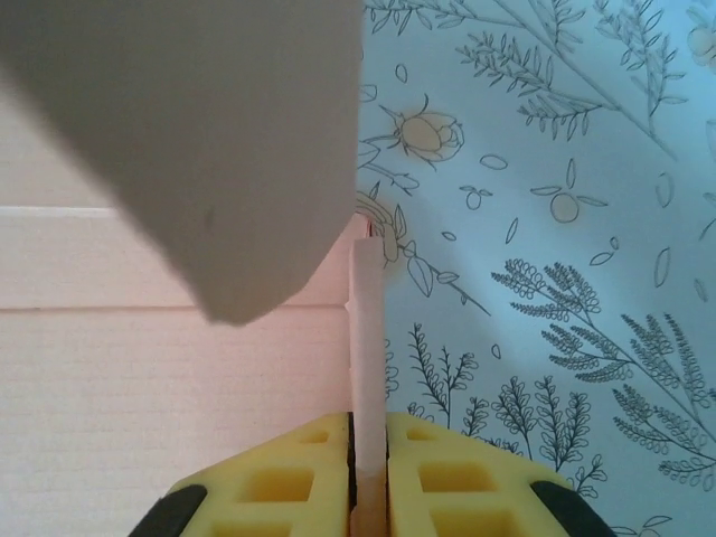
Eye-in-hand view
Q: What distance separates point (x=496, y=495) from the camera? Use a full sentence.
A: The distance between the lens and point (x=496, y=495) is 6.0 centimeters.
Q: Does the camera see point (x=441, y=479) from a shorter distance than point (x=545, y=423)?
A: Yes
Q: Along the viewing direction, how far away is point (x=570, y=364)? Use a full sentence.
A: From where the picture was taken, point (x=570, y=364) is about 12.7 centimeters away.
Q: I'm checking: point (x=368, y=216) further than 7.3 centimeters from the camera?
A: Yes
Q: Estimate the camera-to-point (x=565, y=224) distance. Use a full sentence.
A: The distance from the camera to point (x=565, y=224) is 13.2 centimeters.
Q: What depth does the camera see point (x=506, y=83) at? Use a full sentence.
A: The distance from the camera to point (x=506, y=83) is 13.7 centimeters.
